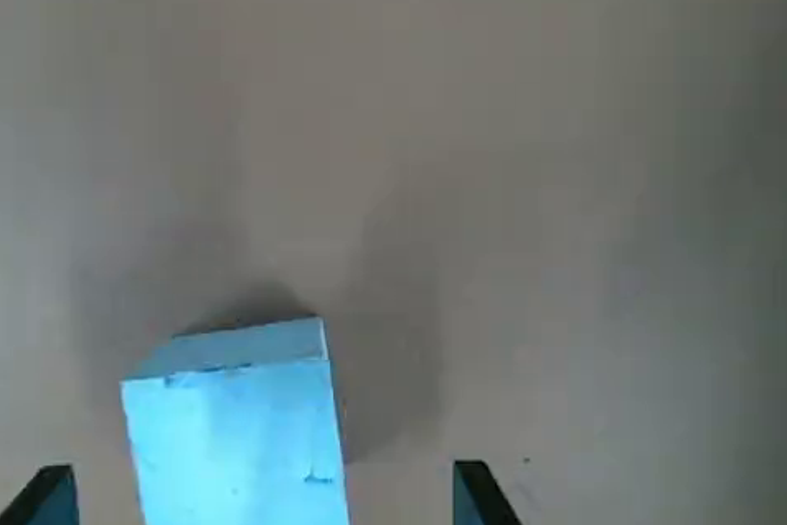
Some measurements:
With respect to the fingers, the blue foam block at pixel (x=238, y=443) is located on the left.
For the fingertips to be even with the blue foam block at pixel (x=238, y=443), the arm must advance 0.03 m.
